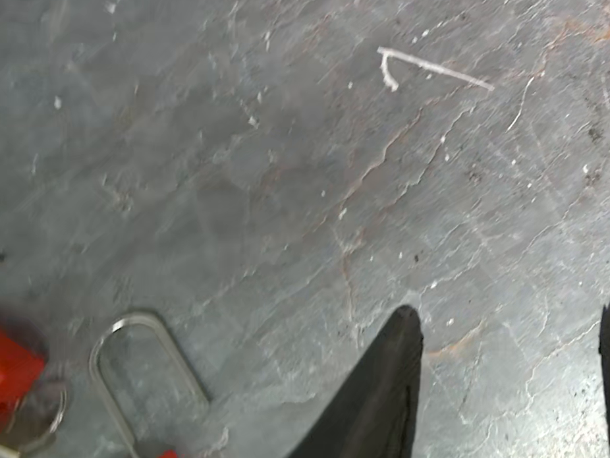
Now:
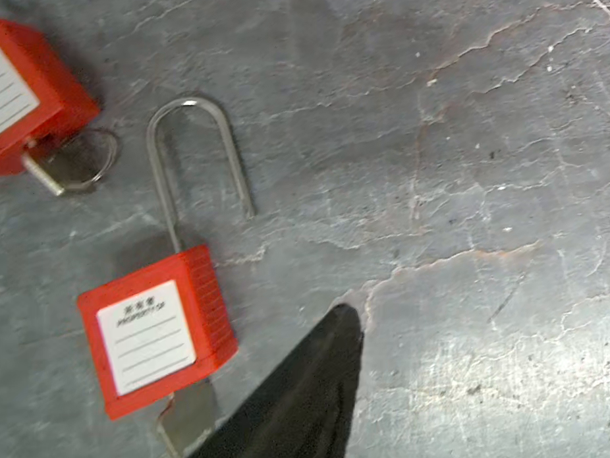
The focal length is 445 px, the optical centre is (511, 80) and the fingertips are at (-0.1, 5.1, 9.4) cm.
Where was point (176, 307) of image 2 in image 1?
out of view
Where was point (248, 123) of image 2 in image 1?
[184, 319]
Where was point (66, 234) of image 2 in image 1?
out of view
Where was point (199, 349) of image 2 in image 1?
out of view
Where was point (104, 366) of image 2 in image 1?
out of view
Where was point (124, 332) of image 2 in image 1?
out of view
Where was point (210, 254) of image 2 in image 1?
[178, 457]
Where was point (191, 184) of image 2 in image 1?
[145, 398]
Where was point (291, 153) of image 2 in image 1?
[230, 330]
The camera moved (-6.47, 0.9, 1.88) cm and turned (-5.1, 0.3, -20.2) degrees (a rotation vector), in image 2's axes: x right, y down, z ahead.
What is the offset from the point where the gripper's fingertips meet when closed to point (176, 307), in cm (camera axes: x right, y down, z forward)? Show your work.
In image 1: out of view, so can't triangulate
Depth by eye ≈ 17.1 cm
Right of the camera ≈ -12.9 cm
Down from the camera ≈ 8.2 cm
From the fingertips = (right, down, depth) - fingertips = (-12.9, 8.2, 17.1) - (-0.1, 5.1, 9.4) = (-12.8, 3.1, 7.7) cm
Between the fingers? no
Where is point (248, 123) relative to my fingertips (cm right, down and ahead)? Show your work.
In image 1: (184, 319)
Lens distortion: small
Corrected for the turn = (184, 319) rotated by (5.1, -0.3, 20.2) degrees = (136, 150)
Shift in x = 136 - 248 = -112 px
Pixels from centre = 136 - 511 = -375 px
Depth = (focal length × move right - pixels from centre × move ahead) / shift = (445 × (-6.47) - (-375) × 1.88) / (-112) = (-2879.15 - (-705)) / (-112) = -2174.15 / (-112) = 19.4 cm
Right of the camera = (x - centre x) × depth / focal length = (248 - 511) × 19.4 / 445 = -11.5 cm
Down from the camera = (y - centre y) × depth / focal length = (123 - 80) × 19.4 / 445 = 1.9 cm
From the fingertips = (right, down, depth) - fingertips = (-11.5, 1.9, 19.4) - (-0.1, 5.1, 9.4) = (-11.4, -3.2, 10.0) cm
Between the fingers? no
